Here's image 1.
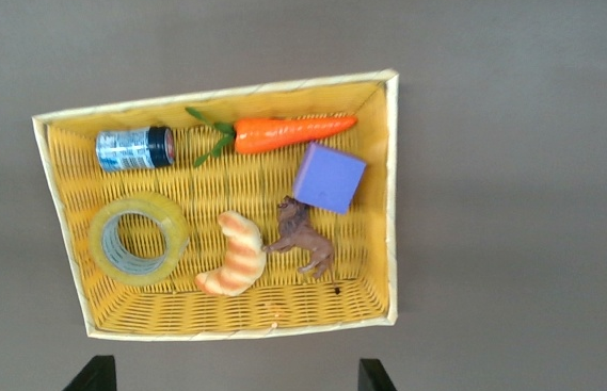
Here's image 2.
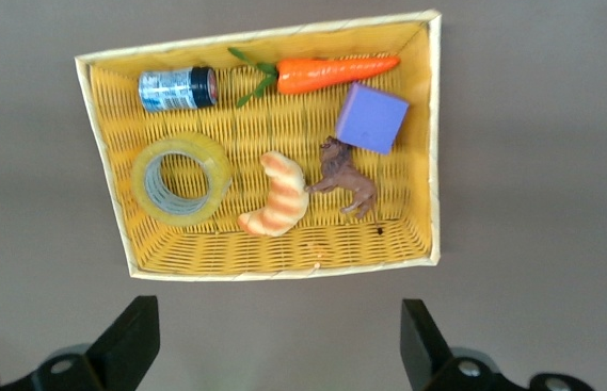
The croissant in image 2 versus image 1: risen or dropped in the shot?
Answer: risen
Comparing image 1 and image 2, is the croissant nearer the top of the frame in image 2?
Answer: yes
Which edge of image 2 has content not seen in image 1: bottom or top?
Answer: bottom
